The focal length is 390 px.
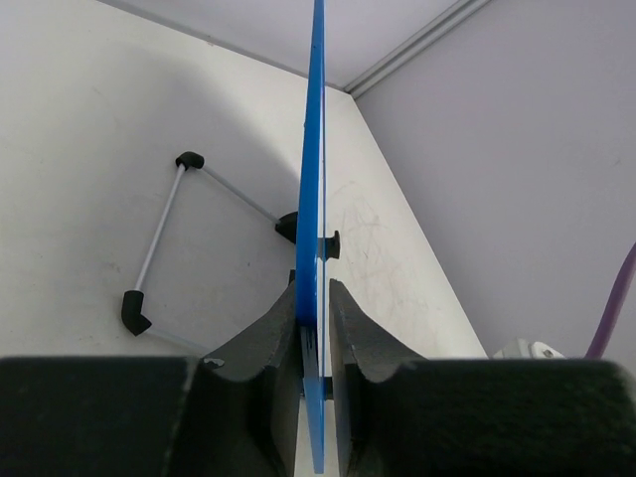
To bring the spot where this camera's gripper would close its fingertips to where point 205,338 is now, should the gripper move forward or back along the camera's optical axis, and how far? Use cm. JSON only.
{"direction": "forward", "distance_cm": 10.3}

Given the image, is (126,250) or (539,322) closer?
(126,250)

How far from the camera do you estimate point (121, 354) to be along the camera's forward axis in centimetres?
20.7

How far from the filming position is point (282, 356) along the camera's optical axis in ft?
0.259

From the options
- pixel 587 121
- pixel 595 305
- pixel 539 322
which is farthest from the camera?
pixel 539 322

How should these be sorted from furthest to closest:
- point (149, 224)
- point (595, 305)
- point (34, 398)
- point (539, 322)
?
1. point (539, 322)
2. point (595, 305)
3. point (149, 224)
4. point (34, 398)

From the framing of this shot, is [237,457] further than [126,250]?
No

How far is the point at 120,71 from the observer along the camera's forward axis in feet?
0.982

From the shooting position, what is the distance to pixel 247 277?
311 millimetres

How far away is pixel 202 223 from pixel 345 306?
0.693 feet

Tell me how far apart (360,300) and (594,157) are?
52.3 cm

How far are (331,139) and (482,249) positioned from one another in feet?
1.270

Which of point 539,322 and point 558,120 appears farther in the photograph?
point 539,322

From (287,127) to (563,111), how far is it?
19.79 inches

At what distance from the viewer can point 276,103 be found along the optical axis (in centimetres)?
49.2

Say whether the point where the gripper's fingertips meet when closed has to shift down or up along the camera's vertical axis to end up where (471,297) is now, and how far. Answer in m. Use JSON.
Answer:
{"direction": "down", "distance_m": 0.091}

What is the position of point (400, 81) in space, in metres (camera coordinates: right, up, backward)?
(0.161, 0.325, -0.776)

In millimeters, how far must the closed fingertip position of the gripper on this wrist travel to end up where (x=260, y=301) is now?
170

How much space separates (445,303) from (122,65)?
583 millimetres

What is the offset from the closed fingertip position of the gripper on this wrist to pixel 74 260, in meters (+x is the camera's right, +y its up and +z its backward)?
(-0.131, 0.008, -0.059)

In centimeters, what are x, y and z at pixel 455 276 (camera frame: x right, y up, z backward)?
(27.7, -6.6, -79.8)

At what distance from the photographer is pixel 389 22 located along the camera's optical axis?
65.6 centimetres

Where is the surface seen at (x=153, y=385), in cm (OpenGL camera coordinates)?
(-1.4, -1.2, -3.2)

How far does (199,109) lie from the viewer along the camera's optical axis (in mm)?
358

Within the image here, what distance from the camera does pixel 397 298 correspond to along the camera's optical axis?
1.721ft

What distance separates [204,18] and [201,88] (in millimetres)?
121

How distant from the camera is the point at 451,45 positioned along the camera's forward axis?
724 millimetres
